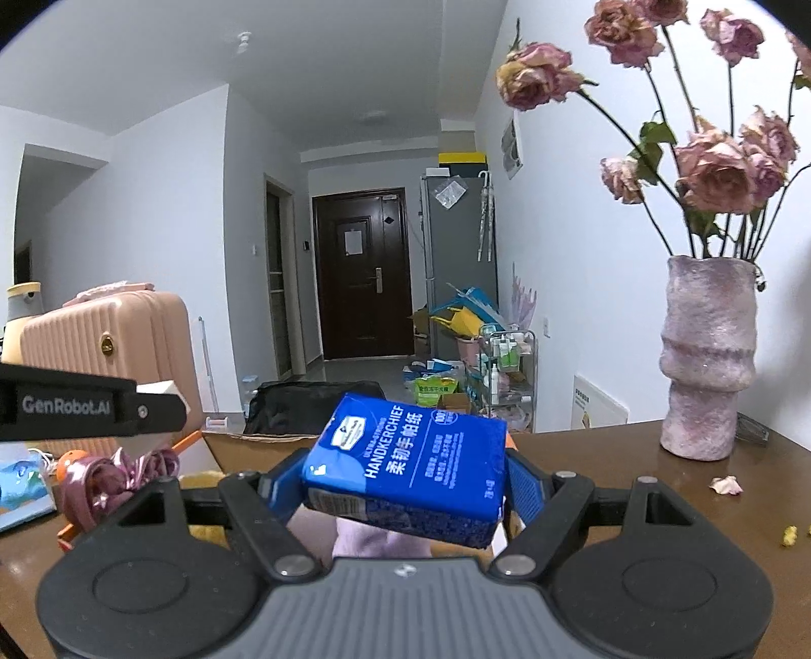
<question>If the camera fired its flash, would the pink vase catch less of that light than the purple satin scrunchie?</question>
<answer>Yes</answer>
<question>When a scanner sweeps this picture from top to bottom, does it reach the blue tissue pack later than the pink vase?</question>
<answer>Yes</answer>
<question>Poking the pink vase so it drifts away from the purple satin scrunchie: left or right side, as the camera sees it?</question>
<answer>Left</answer>
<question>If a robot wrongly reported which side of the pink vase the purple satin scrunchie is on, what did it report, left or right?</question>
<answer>Right</answer>
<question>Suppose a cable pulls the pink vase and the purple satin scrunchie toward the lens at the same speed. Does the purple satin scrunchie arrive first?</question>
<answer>Yes</answer>
